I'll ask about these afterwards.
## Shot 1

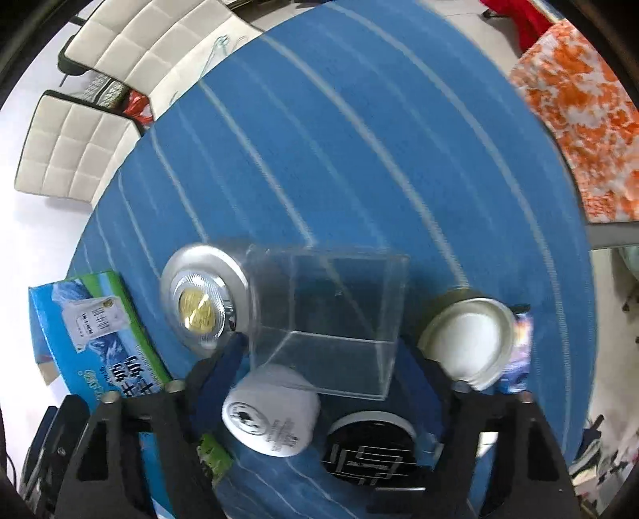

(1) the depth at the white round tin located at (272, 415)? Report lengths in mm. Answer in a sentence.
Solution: The depth is 140 mm.
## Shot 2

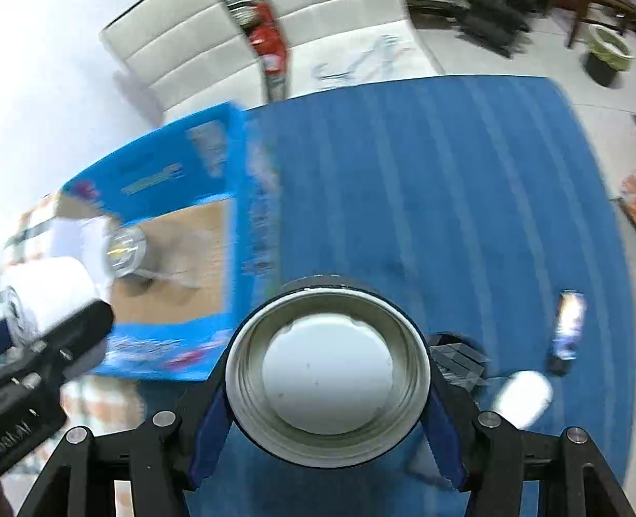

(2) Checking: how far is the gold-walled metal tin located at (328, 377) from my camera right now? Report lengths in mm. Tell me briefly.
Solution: Somewhere near 93 mm.
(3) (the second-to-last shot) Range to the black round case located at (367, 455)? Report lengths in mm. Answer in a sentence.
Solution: It's roughly 139 mm from the lens.
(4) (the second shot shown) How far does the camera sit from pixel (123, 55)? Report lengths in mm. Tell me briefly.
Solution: About 748 mm from the camera.
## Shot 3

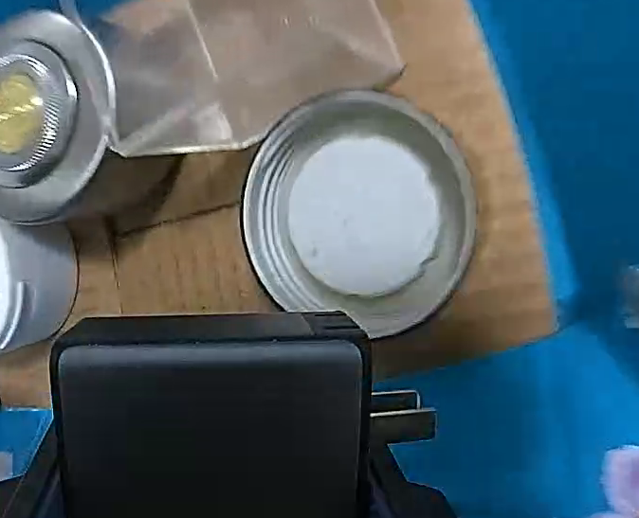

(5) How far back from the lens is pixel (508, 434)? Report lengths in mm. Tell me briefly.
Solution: Maybe 155 mm.
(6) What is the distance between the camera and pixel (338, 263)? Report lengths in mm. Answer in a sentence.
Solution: It's roughly 171 mm from the lens.
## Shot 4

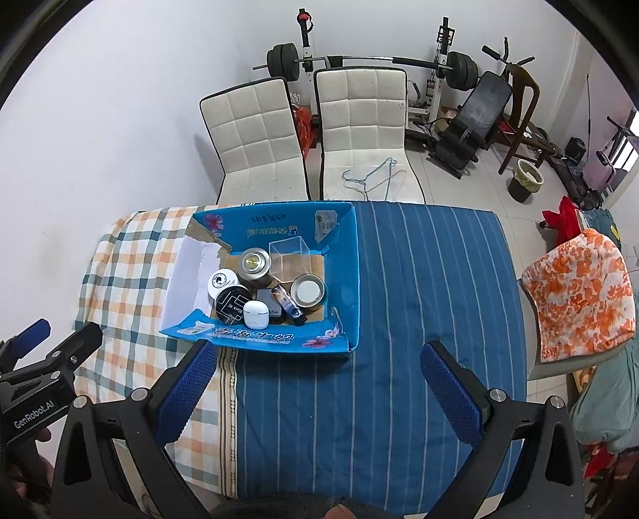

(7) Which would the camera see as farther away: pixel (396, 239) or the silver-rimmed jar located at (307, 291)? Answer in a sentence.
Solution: Pixel (396, 239) lies farther out.
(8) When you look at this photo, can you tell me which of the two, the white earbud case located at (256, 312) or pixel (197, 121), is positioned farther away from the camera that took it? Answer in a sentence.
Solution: It's pixel (197, 121).
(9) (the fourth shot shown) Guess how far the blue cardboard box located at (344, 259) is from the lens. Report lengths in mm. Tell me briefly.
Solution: Looks like 412 mm.
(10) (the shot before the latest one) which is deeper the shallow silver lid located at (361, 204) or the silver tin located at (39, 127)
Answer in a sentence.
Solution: It would be the shallow silver lid.
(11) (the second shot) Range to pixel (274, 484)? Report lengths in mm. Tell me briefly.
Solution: Close to 276 mm.
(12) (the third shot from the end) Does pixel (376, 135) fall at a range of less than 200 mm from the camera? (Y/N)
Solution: N.
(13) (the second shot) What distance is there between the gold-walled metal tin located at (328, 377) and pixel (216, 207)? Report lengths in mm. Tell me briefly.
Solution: About 326 mm, straight-line.
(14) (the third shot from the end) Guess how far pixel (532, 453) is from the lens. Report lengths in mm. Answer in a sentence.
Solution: It's roughly 57 mm from the lens.
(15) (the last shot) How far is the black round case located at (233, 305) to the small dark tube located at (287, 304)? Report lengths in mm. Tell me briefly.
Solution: 104 mm or so.
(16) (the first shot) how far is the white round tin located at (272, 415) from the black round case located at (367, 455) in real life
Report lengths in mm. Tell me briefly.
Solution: Roughly 77 mm in a straight line.
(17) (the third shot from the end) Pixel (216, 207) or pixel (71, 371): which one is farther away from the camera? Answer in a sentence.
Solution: Pixel (216, 207) is the more distant one.
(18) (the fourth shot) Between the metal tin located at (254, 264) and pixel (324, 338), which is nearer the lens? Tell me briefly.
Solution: Looks like pixel (324, 338).
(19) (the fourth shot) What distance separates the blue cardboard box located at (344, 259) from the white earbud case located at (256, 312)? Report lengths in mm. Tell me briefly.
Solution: Around 174 mm, point to point.
